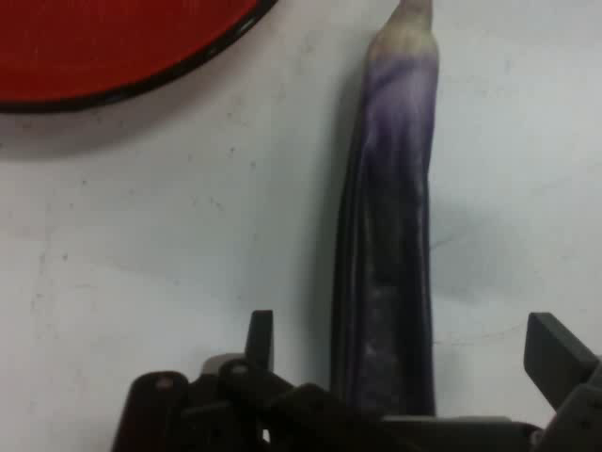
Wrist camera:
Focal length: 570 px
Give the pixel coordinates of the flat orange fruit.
I can't tell, because I don't see any flat orange fruit.
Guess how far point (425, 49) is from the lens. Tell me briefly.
Maybe 212 millimetres.
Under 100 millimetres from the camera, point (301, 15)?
no
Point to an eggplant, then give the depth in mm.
(395, 188), 207 millimetres
